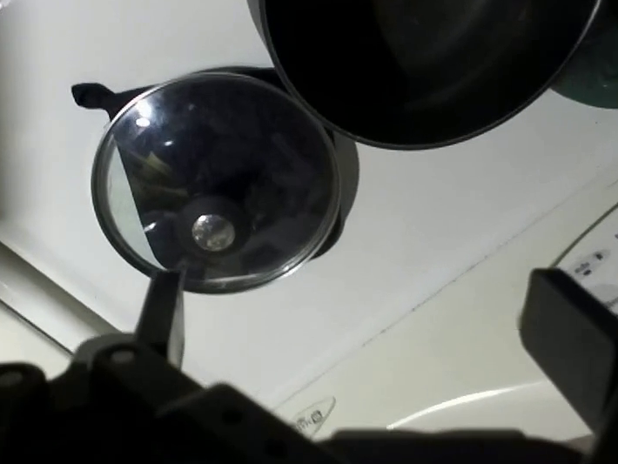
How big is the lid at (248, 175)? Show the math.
Actual size ≈ 18.9 cm
Endpoints: (95, 208), (334, 158)
Apparent size = √((334 − 95)² + (208 − 158)²) = 244 px
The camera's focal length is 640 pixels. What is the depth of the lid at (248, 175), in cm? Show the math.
Distance = focal length × actual size / apparent size = 640 × 18.9 / 244 = 49.6 cm
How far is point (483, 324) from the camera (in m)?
0.589
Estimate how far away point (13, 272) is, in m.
0.519
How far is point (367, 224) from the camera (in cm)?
53.3
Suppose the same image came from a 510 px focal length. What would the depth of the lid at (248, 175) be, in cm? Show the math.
Distance = focal length × actual size / apparent size = 510 × 18.9 / 244 = 39.5 cm
